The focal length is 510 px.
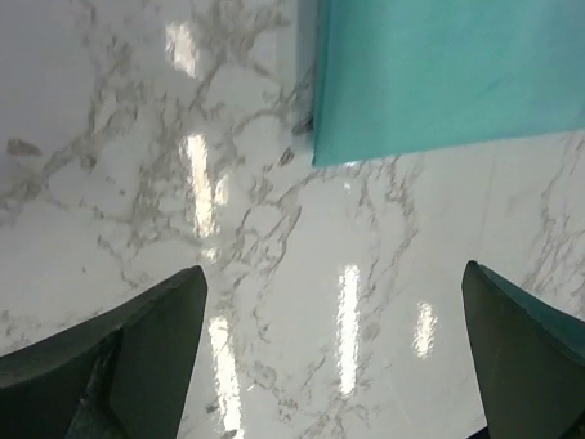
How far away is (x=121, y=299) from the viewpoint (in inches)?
7.78

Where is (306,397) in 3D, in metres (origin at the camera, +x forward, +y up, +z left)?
(0.279, -0.098, -0.008)

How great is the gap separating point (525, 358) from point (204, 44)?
0.14 m

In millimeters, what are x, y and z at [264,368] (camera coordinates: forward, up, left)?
(253, -74, 13)

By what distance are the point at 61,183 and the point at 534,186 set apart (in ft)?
0.86

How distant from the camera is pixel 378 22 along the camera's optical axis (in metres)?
0.18

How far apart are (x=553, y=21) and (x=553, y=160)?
4.39 inches

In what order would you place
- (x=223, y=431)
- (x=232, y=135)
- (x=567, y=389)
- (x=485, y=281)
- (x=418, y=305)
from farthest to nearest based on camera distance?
(x=418, y=305) → (x=223, y=431) → (x=232, y=135) → (x=485, y=281) → (x=567, y=389)

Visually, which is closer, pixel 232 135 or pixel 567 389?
pixel 567 389

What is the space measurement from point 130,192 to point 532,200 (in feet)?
0.80

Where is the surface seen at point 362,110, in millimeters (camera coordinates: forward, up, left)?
(191, 42, -27)

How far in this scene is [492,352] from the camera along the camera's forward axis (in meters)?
0.12

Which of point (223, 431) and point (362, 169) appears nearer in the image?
point (362, 169)

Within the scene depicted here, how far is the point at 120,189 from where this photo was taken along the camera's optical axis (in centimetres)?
17.9

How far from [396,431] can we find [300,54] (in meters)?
0.27

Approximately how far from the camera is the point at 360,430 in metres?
0.32

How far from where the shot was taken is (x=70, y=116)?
0.16 meters

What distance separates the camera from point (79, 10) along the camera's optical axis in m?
0.15

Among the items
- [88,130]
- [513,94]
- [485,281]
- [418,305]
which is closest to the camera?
[485,281]

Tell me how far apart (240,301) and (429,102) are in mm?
118

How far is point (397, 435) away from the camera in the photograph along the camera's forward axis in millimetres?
350

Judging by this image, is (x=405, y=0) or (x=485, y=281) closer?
(x=485, y=281)

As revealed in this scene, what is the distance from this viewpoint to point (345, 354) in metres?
0.28
